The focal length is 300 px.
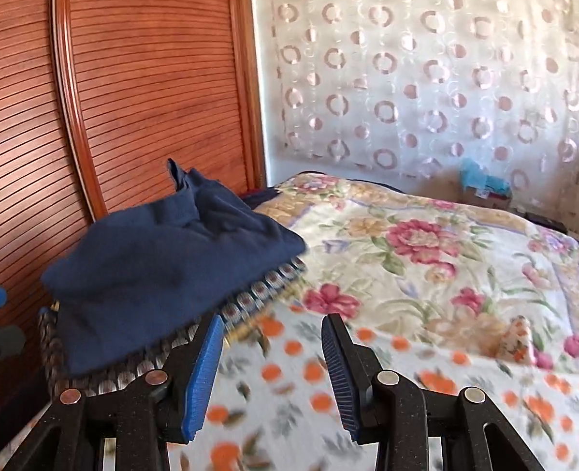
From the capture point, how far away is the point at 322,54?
5.770 ft

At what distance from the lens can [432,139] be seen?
5.666ft

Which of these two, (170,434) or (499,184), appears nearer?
(170,434)

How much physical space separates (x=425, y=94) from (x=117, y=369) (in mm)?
1986

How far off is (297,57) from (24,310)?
6.738ft

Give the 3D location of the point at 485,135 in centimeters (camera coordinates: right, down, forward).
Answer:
(123.7, -63.8, 154.6)

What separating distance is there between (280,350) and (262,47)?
2151 millimetres

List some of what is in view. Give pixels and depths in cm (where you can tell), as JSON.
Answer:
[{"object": "floral blanket", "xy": [429, 255]}, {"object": "circle-patterned curtain", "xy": [419, 76], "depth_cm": 157.5}]

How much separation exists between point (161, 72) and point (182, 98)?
133mm

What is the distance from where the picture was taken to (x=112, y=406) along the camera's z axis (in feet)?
0.21

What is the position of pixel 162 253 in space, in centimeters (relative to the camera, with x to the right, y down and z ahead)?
(-15.0, 2.0, 33.6)

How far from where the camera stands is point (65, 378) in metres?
0.22

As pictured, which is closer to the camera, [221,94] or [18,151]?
[18,151]

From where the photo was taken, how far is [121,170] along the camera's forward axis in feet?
2.58

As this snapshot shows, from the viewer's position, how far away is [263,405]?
271mm

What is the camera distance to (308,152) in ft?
7.03

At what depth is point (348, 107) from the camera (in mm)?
1873
